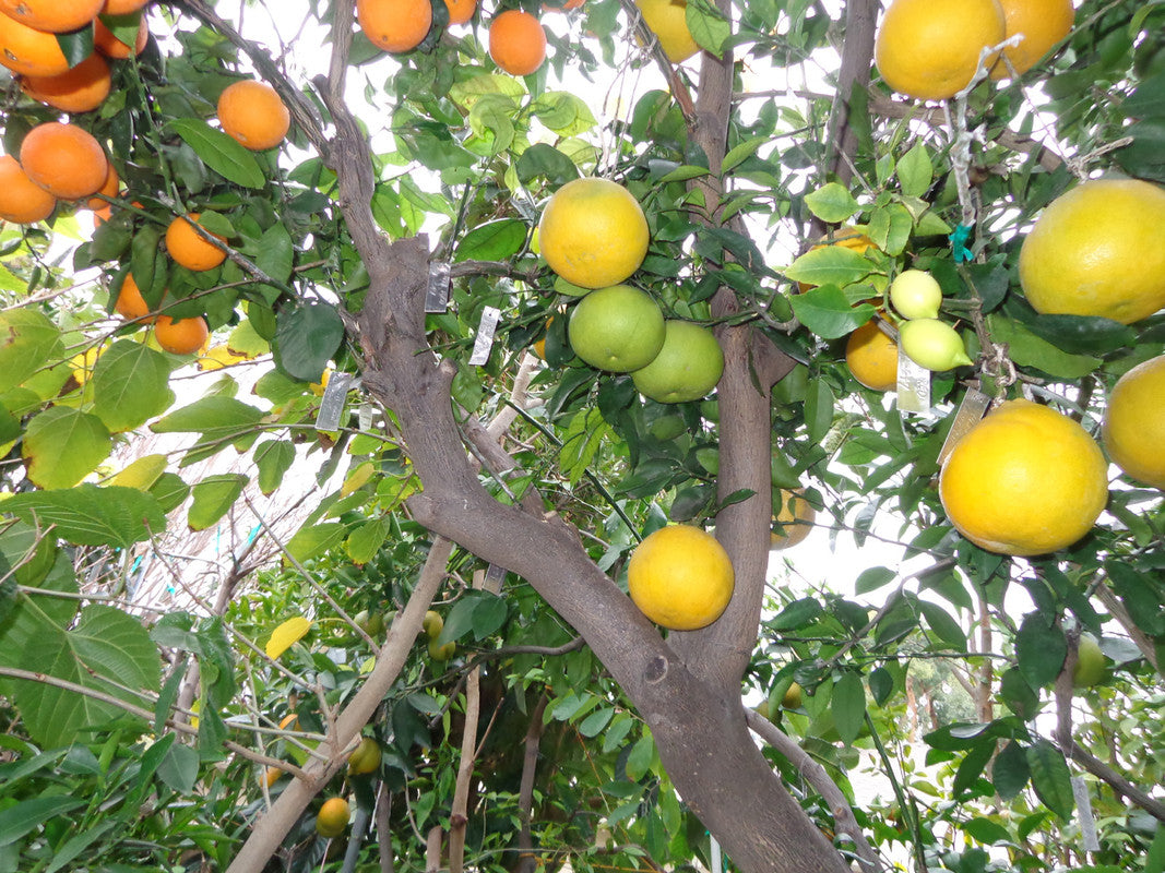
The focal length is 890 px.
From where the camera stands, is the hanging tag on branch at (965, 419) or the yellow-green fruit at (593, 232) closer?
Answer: hanging tag on branch
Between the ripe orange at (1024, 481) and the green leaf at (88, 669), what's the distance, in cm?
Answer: 71
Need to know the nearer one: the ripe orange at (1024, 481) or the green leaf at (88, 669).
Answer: ripe orange
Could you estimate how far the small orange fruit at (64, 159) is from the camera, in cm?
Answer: 76
